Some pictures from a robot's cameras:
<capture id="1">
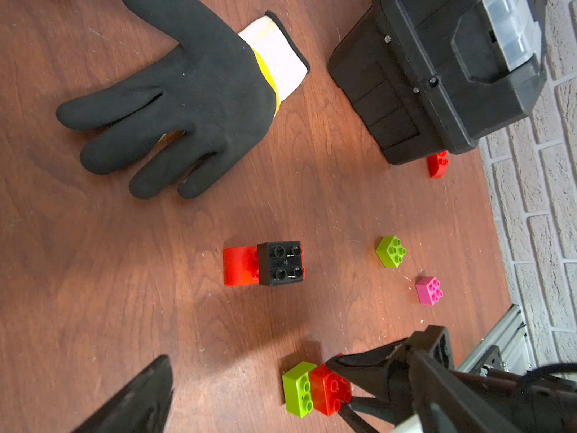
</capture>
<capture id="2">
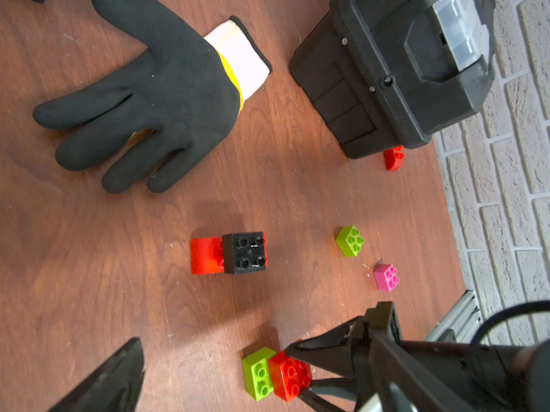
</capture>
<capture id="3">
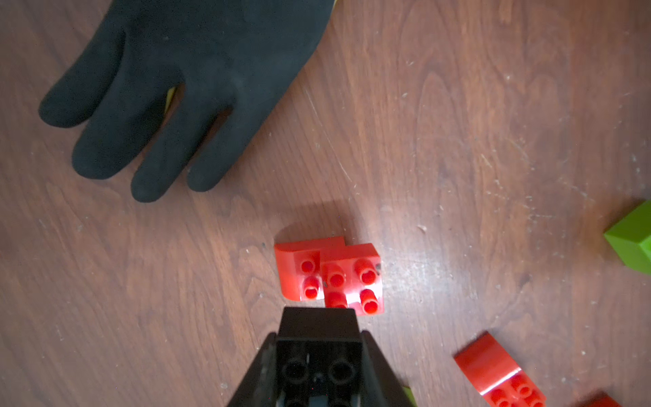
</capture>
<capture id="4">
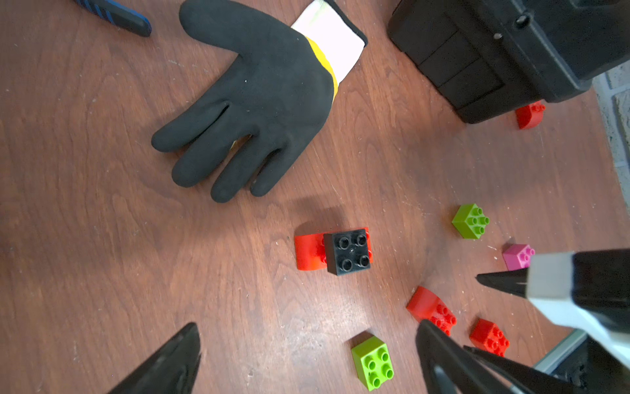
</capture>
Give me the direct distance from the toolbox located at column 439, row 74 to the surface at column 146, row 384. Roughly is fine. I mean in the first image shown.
353 mm.

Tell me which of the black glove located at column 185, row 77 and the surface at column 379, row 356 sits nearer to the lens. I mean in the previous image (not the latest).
The surface at column 379, row 356.

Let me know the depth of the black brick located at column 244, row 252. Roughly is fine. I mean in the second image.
194 mm.

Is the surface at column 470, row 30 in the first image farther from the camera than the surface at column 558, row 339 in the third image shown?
Yes.

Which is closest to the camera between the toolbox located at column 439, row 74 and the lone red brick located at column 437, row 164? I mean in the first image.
The toolbox.

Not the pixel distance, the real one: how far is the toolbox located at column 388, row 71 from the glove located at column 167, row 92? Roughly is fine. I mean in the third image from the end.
253 mm.

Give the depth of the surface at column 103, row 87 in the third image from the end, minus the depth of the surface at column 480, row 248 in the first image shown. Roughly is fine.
-379 mm.

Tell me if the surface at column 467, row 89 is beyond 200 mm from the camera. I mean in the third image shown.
No.

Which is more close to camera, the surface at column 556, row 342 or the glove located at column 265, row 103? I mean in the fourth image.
The glove located at column 265, row 103.

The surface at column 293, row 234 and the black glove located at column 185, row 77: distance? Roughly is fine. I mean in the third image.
103 mm.

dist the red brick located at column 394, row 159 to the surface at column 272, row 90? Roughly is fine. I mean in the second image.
297 mm.

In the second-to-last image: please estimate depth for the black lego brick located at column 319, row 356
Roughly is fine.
80 mm.

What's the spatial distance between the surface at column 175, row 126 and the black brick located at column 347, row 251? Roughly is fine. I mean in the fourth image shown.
168 mm.

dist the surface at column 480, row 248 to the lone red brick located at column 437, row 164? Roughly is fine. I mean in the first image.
254 mm.

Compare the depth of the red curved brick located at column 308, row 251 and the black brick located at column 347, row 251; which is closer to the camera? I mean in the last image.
The black brick.

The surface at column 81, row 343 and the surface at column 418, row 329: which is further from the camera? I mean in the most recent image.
The surface at column 81, row 343.

